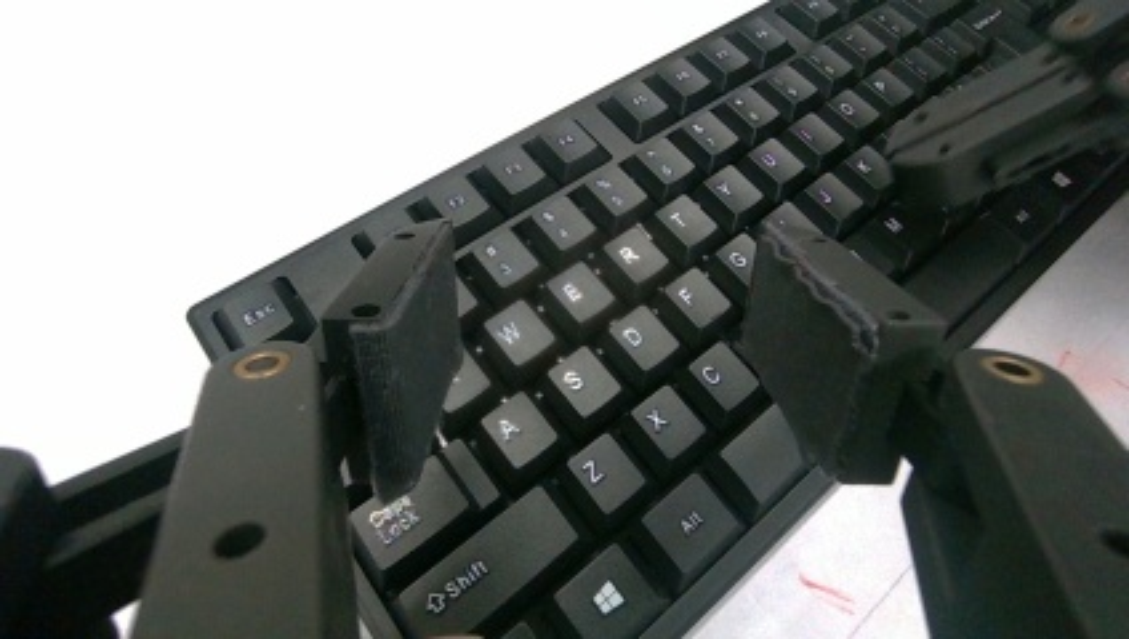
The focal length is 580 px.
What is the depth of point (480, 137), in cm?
19.3
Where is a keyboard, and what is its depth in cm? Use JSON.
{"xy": [621, 480], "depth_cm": 12.7}
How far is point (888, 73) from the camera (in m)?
0.192
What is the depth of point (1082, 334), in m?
0.177
